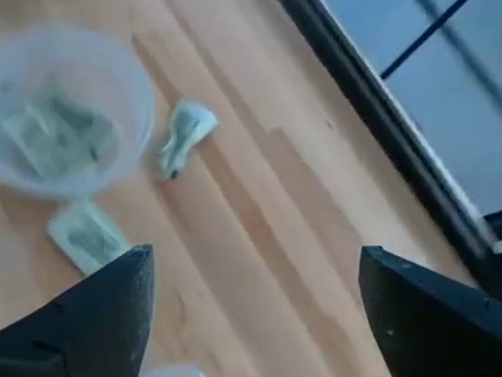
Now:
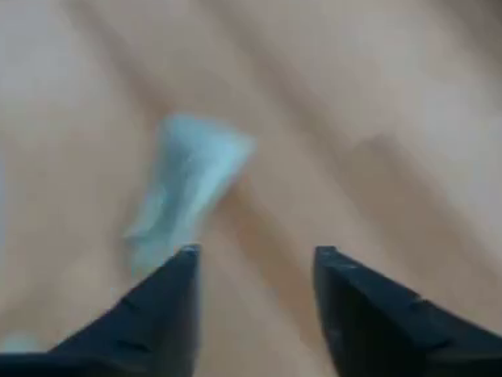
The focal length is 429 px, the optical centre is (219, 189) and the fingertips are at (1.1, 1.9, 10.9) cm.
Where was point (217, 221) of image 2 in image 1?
[198, 153]
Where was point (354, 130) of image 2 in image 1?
[266, 123]
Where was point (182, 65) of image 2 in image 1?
[188, 77]
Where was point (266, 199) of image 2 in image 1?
[224, 146]
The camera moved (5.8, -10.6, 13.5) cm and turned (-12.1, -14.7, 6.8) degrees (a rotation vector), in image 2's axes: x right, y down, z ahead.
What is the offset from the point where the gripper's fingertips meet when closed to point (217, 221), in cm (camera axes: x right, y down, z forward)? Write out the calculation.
Match in image 1: (198, 153)
Lens distortion: small
Corrected for the turn = (198, 153) rotated by (12.1, 14.7, -6.8) degrees = (301, 53)
Disparity in y = 53 - 221 = -168 px
Pixels from centre = 53 - 189 = -136 px
Depth = (focal length * move down - pixels from centre * move ahead) / disparity = (429 * (-10.6) - (-136) * 13.5) / (-168) = (-4547.4 - (-1836)) / (-168) = -2711.4 / (-168) = 16.1 cm
Right of the camera = (x - centre x) * depth / focal length = (217 - 219) * 16.1 / 429 = -0.1 cm
Down from the camera = (y - centre y) * depth / focal length = (221 - 189) * 16.1 / 429 = 1.2 cm
From the fingertips = (right, down, depth) - fingertips = (-0.1, 1.2, 16.1) - (1.1, 1.9, 10.9) = (-1.2, -0.7, 5.2) cm
If I closed now, would that point be between the fingertips? no
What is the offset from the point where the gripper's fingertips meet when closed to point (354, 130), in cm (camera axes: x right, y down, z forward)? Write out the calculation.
Match in image 1: (266, 123)
Lens distortion: small
Corrected for the turn = (266, 123) rotated by (12.1, 14.7, -6.8) degrees = (375, 5)
Disparity in y = 5 - 130 = -125 px
Pixels from centre = 5 - 189 = -184 px
Depth = (focal length * move down - pixels from centre * move ahead) / disparity = (429 * (-10.6) - (-184) * 13.5) / (-125) = (-4547.4 - (-2484)) / (-125) = -2063.4 / (-125) = 16.5 cm
Right of the camera = (x - centre x) * depth / focal length = (354 - 219) * 16.5 / 429 = 5.2 cm
Down from the camera = (y - centre y) * depth / focal length = (130 - 189) * 16.5 / 429 = -2.3 cm
From the fingertips = (right, down, depth) - fingertips = (5.2, -2.3, 16.5) - (1.1, 1.9, 10.9) = (4.1, -4.2, 5.6) cm
If I closed now, would that point be between the fingertips? no
